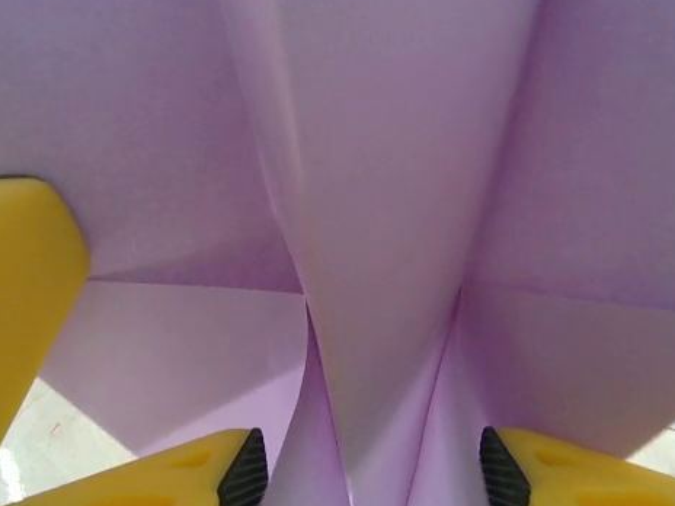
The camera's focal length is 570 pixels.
Prompt: Camera distance of pixel (122, 207), in cm?
Response: 8.1

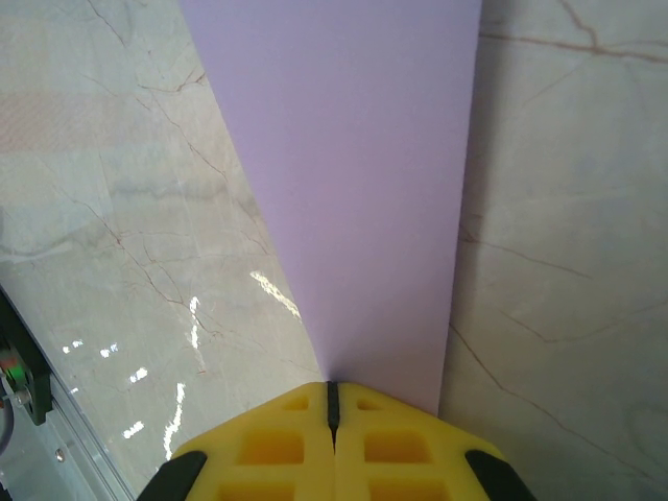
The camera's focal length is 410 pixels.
Prompt: Camera distance of pixel (287, 328), in cm?
Response: 10.0

